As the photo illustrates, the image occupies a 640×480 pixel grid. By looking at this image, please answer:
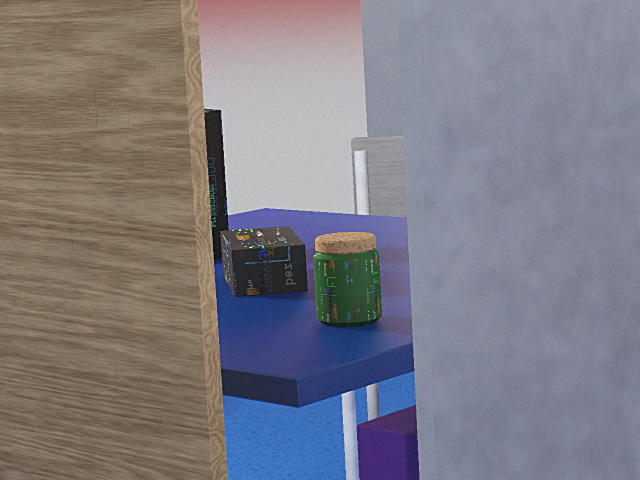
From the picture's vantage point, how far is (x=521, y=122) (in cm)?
165.5

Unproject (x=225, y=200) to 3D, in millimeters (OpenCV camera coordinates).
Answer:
(-129, -54, 2443)

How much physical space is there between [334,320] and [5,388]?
0.361 metres

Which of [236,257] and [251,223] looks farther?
[251,223]

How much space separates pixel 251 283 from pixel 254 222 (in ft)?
2.074

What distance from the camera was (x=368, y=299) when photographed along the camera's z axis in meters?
1.929

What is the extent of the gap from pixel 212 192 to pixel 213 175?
23 millimetres

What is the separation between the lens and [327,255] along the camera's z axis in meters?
1.926

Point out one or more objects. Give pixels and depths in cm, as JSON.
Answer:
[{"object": "box", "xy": [263, 261], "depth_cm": 214.9}]

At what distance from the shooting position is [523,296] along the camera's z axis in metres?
1.674

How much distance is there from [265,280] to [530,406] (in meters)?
0.542

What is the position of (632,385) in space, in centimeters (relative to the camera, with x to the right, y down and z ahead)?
(31.8, 14.8, 182.4)

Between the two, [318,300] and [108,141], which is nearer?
[108,141]

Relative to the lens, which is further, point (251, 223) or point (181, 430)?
point (251, 223)

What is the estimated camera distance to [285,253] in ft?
7.058

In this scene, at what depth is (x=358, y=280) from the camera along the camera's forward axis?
1.921 meters

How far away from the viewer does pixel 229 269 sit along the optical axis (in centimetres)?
219.5

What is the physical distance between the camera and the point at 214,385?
5.288 ft
